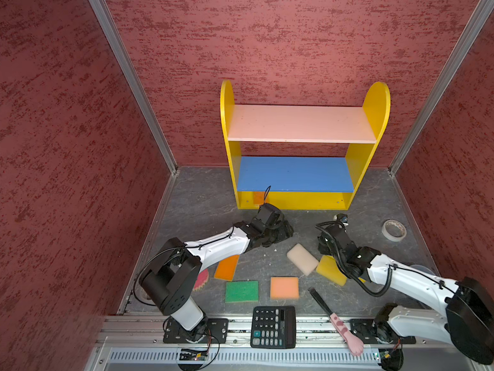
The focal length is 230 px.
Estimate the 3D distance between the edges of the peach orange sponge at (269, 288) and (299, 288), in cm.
10.7
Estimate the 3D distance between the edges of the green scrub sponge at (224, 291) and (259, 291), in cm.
12.3
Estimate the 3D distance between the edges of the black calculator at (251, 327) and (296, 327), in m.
0.143
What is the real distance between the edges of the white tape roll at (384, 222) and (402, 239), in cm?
9.4
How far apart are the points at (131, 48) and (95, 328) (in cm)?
95.4
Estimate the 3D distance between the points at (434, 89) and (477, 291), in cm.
81.4
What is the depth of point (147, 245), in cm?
99.7
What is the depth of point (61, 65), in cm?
61.3
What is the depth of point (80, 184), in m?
0.667
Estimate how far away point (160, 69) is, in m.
0.883
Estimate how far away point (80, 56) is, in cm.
67.0
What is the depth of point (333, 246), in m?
0.648
